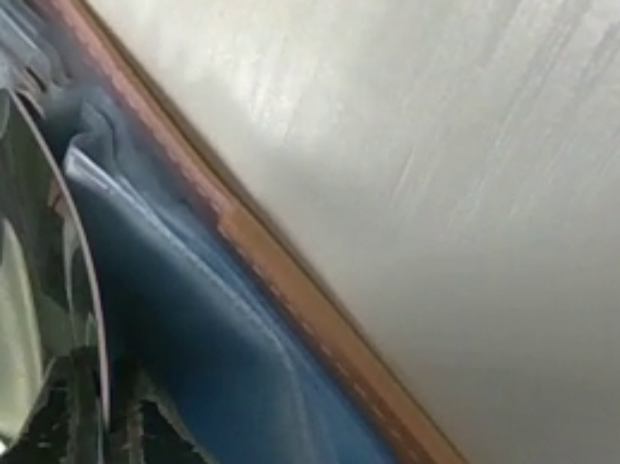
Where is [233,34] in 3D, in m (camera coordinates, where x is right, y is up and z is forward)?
(-0.009, 0.021, 0.112)

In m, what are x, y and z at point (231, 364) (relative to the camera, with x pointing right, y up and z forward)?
(-0.010, -0.016, 0.127)

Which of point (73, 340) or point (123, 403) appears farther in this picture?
point (73, 340)

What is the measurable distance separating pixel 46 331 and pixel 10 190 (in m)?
0.023

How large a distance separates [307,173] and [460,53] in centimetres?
2.5

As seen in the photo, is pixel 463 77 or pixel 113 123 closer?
pixel 463 77

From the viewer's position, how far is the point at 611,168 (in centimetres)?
8.9

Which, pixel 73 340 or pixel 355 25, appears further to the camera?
pixel 73 340

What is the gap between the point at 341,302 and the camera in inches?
4.67

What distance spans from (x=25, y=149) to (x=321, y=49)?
0.052 meters

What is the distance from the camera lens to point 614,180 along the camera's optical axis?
3.51 inches

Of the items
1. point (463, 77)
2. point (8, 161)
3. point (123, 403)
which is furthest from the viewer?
point (8, 161)

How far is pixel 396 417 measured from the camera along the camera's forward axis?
11.7cm

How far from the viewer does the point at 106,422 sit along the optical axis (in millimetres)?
115

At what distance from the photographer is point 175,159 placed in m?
0.125

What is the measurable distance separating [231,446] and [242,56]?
49 millimetres

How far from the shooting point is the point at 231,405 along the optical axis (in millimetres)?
129

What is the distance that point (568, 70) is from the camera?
8.7 centimetres

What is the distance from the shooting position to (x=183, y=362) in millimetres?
132

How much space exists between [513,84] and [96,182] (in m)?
0.058

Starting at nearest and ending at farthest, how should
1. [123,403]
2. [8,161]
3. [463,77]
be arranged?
1. [463,77]
2. [123,403]
3. [8,161]

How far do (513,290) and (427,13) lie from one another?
0.089ft

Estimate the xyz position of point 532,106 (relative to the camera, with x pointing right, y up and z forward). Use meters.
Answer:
(0.018, 0.010, 0.091)
